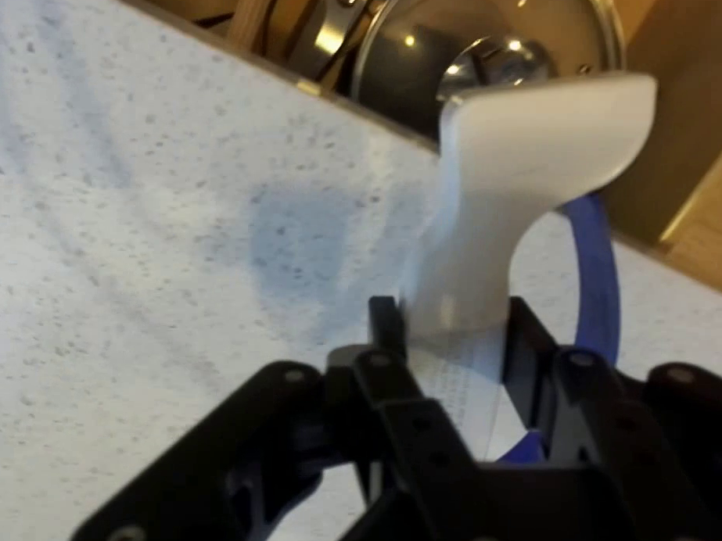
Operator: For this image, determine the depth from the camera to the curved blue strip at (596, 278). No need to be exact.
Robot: 18 cm.
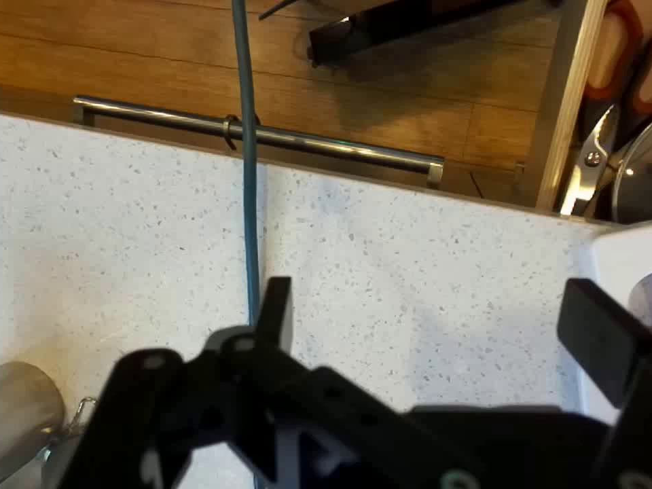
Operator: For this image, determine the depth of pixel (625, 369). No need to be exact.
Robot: 13 cm.
